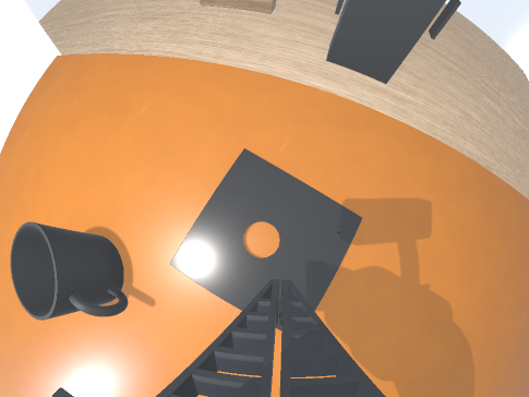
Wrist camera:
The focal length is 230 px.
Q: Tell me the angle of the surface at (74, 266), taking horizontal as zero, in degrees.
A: 90
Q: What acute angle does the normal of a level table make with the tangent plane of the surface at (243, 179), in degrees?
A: 90
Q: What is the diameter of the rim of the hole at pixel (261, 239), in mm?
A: 40
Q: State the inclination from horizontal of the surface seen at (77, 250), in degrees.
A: 90
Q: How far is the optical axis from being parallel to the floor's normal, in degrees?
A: 13
